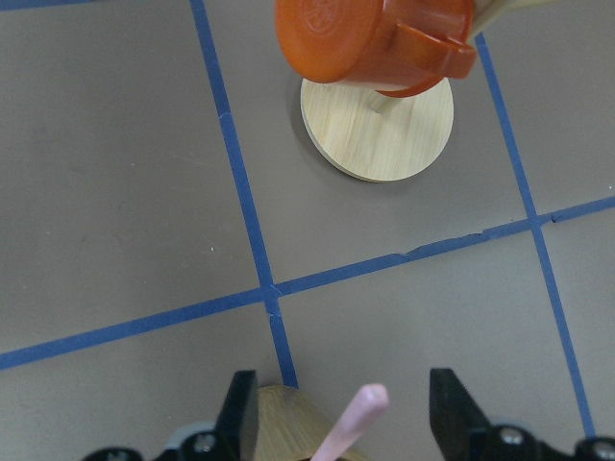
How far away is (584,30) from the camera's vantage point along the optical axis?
1.380 ft

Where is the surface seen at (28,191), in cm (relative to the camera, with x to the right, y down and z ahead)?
(-19.1, -2.4, 29.6)

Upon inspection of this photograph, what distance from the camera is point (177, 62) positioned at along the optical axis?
328 mm

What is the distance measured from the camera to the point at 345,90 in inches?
13.59

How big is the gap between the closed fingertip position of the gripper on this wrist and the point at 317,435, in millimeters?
77

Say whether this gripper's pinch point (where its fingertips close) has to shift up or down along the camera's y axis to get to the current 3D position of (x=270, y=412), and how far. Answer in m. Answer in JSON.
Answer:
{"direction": "down", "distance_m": 0.052}

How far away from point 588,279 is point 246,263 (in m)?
0.30

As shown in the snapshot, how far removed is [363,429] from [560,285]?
1.046 ft

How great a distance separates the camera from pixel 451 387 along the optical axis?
5.42 inches

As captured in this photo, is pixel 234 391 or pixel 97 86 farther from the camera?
pixel 97 86

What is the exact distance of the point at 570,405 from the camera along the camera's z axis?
374 millimetres

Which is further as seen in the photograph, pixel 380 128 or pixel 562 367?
pixel 562 367

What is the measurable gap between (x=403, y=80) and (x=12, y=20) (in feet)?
0.91

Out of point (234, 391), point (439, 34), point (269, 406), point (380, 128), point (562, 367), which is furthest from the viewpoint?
point (562, 367)

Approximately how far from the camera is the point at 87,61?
0.31m

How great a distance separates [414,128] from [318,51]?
6.84 inches

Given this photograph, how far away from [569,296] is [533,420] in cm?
10.9

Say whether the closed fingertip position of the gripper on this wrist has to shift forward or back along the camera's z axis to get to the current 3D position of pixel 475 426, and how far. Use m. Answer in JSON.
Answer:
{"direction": "back", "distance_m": 0.045}

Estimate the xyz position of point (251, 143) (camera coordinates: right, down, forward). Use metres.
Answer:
(-0.047, -0.063, 0.335)

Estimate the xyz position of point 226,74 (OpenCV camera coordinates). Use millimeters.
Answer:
(-66, -116, 336)

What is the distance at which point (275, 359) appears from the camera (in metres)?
0.32

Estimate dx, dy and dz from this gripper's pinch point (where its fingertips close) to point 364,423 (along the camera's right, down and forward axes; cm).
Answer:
(0.4, -0.2, -2.8)

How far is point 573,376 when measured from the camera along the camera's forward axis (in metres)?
0.38

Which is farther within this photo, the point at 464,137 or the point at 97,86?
the point at 464,137

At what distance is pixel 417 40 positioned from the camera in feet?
0.60

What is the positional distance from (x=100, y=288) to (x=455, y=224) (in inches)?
10.79

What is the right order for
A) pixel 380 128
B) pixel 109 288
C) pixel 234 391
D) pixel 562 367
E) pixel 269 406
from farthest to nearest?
pixel 562 367, pixel 380 128, pixel 109 288, pixel 269 406, pixel 234 391
